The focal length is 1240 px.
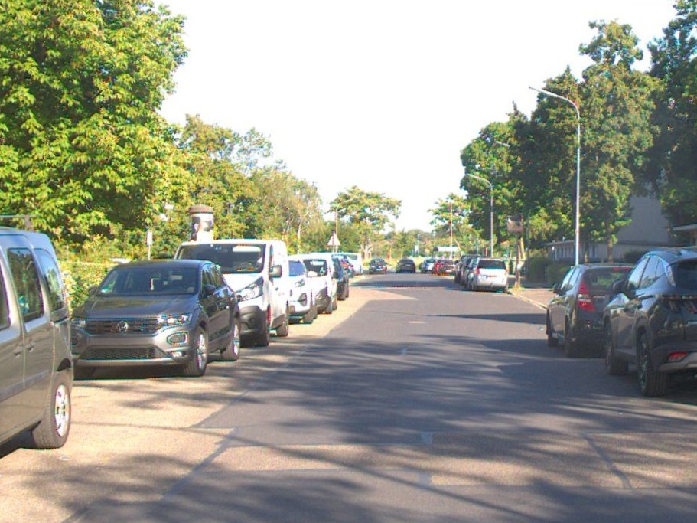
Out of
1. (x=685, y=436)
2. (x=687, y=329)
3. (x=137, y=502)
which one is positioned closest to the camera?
(x=137, y=502)

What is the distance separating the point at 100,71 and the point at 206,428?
1726cm

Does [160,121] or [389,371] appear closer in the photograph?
[389,371]

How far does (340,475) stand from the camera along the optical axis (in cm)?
912

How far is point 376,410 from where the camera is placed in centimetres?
1299

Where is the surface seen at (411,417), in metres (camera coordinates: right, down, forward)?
(0.63, 1.50, 12.45)

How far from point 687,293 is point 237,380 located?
636cm

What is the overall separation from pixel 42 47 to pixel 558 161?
3419cm

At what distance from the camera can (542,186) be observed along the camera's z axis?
59458mm

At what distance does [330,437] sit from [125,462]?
2040 millimetres

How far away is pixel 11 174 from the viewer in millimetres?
28380

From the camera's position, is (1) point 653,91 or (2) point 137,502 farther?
(1) point 653,91

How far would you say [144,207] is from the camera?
29.7m

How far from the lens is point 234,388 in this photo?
15809 mm

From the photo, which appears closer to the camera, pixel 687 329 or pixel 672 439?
pixel 672 439

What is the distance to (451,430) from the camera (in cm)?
1146

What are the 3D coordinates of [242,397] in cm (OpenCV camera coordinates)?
(-125, 154, 1484)

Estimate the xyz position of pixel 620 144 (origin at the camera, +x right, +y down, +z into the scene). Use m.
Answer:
(12.63, -5.17, 56.55)

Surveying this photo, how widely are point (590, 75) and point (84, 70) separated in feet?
113

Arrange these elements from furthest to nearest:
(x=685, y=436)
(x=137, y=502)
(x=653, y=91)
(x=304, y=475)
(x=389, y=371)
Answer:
(x=653, y=91) → (x=389, y=371) → (x=685, y=436) → (x=304, y=475) → (x=137, y=502)

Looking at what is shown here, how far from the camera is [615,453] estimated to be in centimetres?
1010

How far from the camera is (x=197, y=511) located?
8.03 metres

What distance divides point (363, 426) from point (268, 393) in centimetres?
363
